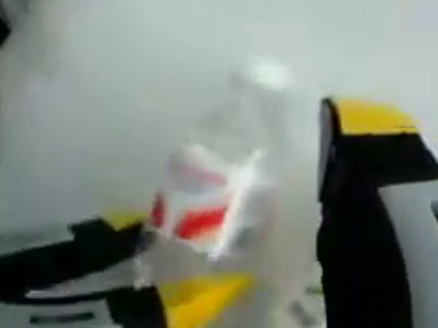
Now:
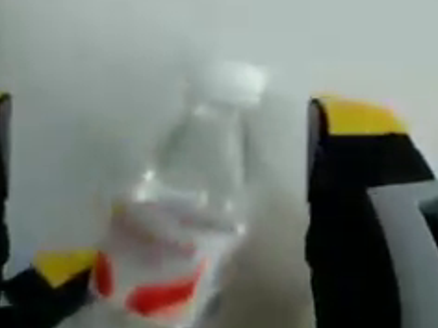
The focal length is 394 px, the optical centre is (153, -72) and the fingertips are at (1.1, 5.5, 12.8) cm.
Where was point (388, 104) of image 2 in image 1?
[395, 102]
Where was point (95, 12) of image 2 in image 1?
[157, 38]
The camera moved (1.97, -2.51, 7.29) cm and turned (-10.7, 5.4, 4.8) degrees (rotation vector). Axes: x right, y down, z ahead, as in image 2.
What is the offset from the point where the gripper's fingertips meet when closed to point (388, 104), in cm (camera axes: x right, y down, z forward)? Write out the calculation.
Same point in image 1: (395, 102)
Lens distortion: large, but it mostly cancels out here
Corrected for the turn = (395, 102) rotated by (10.7, -5.4, -4.8) degrees = (344, -3)
Shift in y = -3 − 104 = -107 px
Pixels from centre = -3 − (-72) = 69 px
Depth = (focal length × move down − pixels from centre × move ahead) ÷ shift = (394 × (-2.51) − 69 × 7.29) ÷ (-107) = (-988.94 − 503.01) ÷ (-107) = -1491.95 ÷ (-107) = 13.9 cm
Right of the camera ≈ 10.5 cm
Down from the camera ≈ 7.9 cm
From the fingertips = (right, down, depth) − fingertips = (10.5, 7.9, 13.9) − (1.1, 5.5, 12.8) = (9.4, 2.4, 1.1) cm
Between the fingers? no
